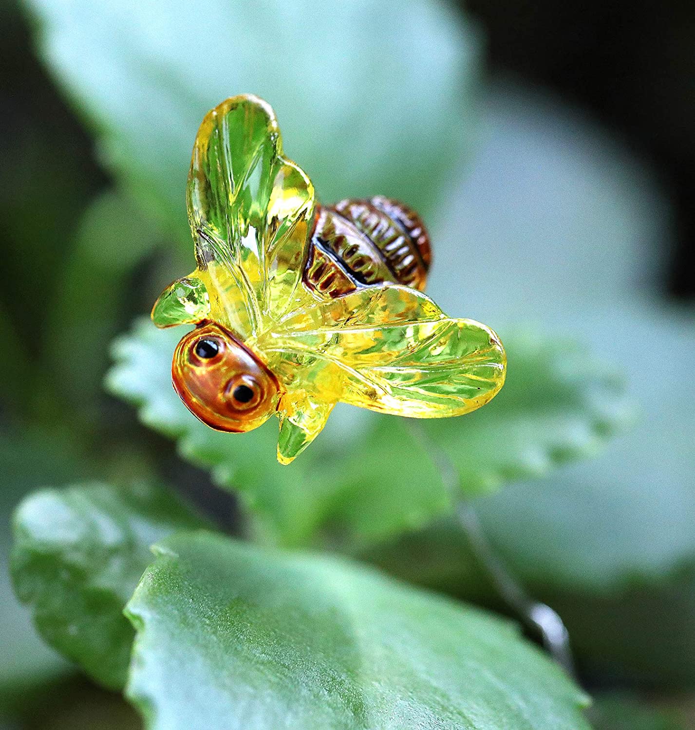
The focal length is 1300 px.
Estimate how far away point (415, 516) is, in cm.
11.4
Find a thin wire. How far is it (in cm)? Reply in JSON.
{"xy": [498, 568], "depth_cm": 12.3}
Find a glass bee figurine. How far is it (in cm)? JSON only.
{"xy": [307, 299], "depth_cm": 8.3}
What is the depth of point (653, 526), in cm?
12.7
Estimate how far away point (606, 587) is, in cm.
12.3
